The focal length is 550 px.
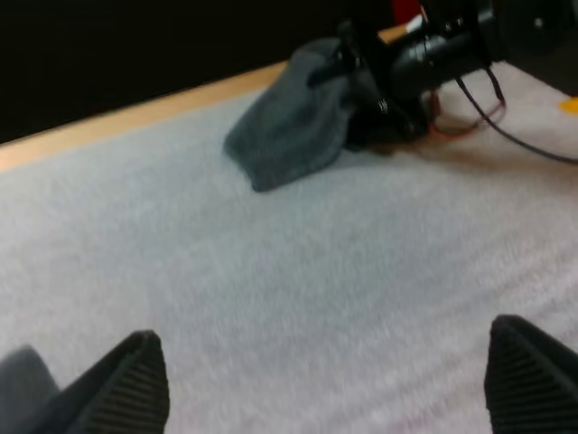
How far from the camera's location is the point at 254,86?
78.7cm

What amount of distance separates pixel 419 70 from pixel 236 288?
28.5 cm

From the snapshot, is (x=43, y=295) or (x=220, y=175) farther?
(x=220, y=175)

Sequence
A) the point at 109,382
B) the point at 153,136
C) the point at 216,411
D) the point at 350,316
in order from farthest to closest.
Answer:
the point at 153,136, the point at 350,316, the point at 216,411, the point at 109,382

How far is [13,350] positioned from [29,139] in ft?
1.094

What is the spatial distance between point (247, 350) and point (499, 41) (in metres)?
0.356

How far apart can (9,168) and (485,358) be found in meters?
0.566

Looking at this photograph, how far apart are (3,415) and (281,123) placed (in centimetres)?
43.0

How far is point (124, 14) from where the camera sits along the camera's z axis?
0.812 metres

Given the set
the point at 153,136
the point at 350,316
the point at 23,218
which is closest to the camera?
the point at 350,316

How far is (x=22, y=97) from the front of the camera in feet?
2.799

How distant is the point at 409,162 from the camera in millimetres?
650

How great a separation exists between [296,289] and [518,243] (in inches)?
8.95

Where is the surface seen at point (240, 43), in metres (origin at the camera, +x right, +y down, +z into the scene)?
(-0.096, -0.293, 0.886)

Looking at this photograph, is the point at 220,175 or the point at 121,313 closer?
the point at 121,313

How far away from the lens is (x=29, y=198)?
2.021 ft

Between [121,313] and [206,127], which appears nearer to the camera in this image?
[121,313]

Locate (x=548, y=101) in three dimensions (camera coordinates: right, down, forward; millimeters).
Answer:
(331, -167, 739)

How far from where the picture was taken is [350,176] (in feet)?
2.079

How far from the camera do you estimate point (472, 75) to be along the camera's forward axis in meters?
0.795

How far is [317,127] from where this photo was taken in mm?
666

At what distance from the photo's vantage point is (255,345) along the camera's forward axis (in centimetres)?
46.8

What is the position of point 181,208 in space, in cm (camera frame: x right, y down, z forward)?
(-13.0, -2.0, 59.9)
